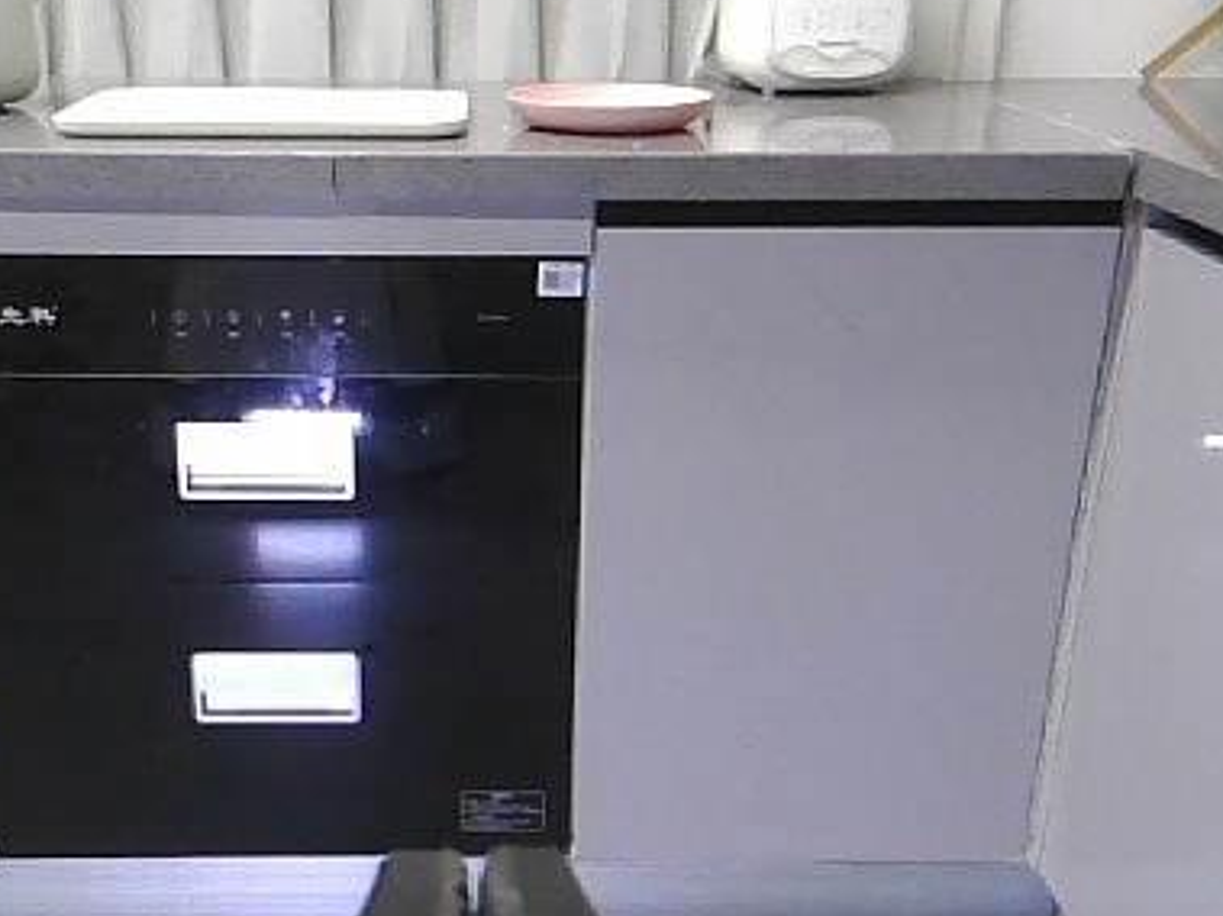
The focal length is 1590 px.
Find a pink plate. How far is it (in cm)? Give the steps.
Pixel: (601, 104)
Opposite edges: (521, 109), (705, 109)
Size in the image = 705 - 521 = 184 px
Actual size ≈ 16.7 cm
Distance = focal length · actual size / size in the image = 1590 · 16.7 / 184 = 144.3 cm
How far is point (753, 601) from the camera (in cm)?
152.7
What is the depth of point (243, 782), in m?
1.612
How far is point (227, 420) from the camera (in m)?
1.459
